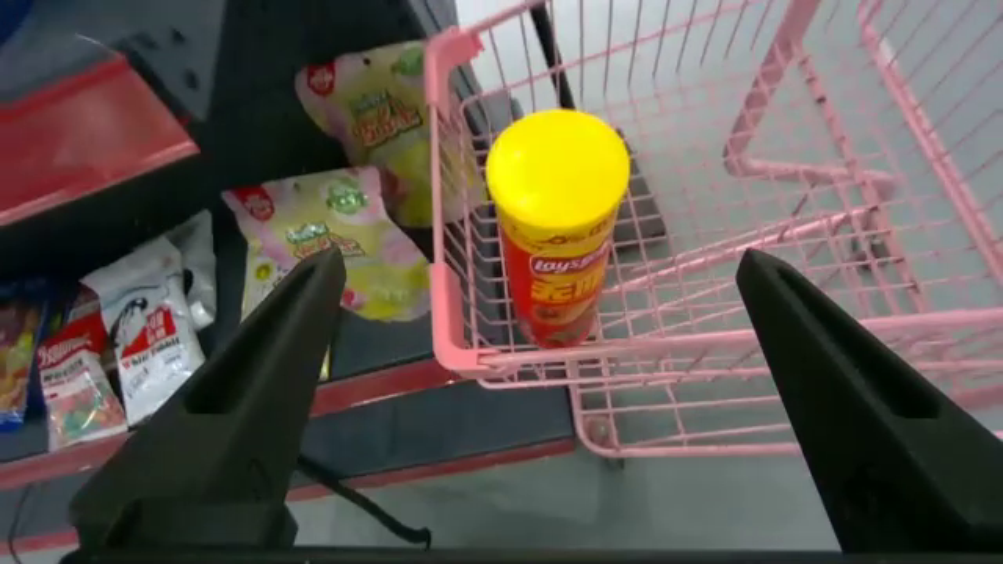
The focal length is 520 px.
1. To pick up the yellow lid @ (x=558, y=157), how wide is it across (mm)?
67
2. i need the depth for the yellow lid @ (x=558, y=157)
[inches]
9.7
